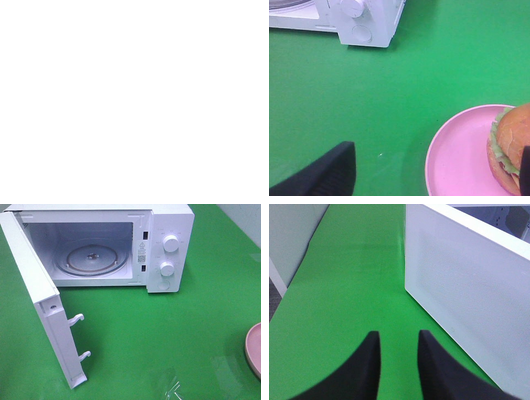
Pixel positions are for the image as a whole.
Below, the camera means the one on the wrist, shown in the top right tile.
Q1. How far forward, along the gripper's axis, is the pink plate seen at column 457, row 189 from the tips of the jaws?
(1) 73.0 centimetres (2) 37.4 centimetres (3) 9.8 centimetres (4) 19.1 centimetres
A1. (4) 19.1 centimetres

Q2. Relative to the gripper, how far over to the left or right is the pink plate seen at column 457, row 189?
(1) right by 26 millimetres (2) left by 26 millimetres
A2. (1) right by 26 millimetres

